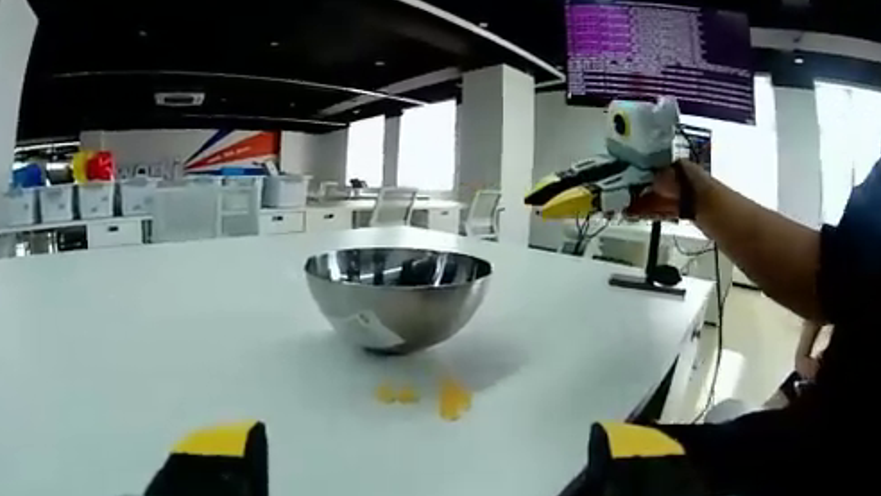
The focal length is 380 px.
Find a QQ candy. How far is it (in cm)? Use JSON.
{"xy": [450, 396], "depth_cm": 30.0}
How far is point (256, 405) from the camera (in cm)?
26.1
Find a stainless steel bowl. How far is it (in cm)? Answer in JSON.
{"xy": [396, 294], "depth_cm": 30.9}
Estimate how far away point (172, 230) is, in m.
1.291
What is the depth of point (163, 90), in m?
4.793
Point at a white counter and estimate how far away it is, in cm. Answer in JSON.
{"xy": [113, 346], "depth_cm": 30.4}
